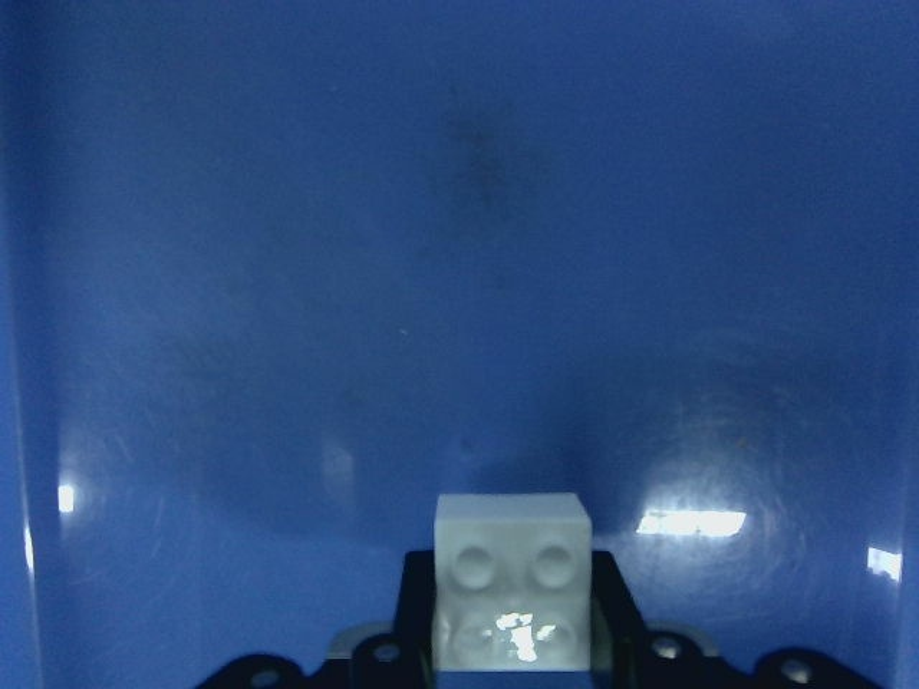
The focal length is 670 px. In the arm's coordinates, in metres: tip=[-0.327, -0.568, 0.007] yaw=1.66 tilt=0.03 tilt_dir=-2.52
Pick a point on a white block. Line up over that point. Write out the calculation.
White block: pixel (511, 553)
Spot straight below the gripper: (514, 585)
Error right in the picture ≈ -0.002 m
Error up in the picture ≈ 0.016 m
Picture right, in the arm's axes = (cos(yaw), sin(yaw)) = (cos(1.66), sin(1.66)) = (-0.089, 0.996)
Picture up, in the arm's axes = (-sin(yaw), cos(yaw)) = (-0.996, -0.089)
Move = error right × picture right + error up × picture up = -0.002 × (-0.089, 0.996) + 0.016 × (-0.996, -0.089) = (-0.016, -0.003) m
Goal = tip + move = (-0.327, -0.568) + (-0.016, -0.003) = (-0.343, -0.571) m
Length of the move = √((-0.016)² + (-0.003)²) = 0.016 m
Lined up before moving (within 0.02 m)? 0.016 < 0.02, so yes
